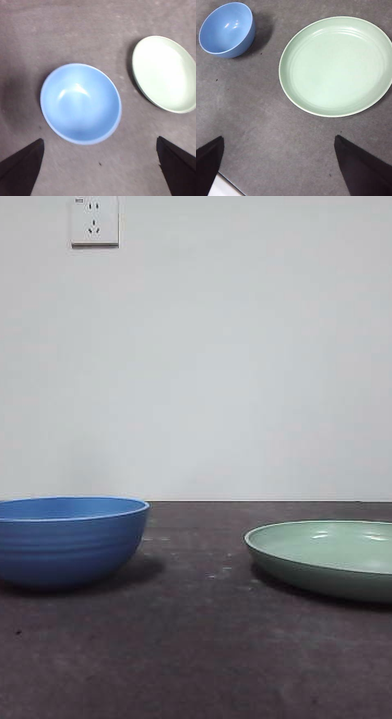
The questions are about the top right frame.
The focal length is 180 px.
- Along the gripper's pointing direction, would the bowl @ [227, 30] lie beyond a 40 inches advance?
- No.
- Along the gripper's pointing direction, would the plate @ [337, 65] lie beyond a 7 inches advance?
- Yes.
- How far left or right should I steer the arm to line up with the bowl @ [227, 30] (inches)?
- It comes to 5.1 inches left.
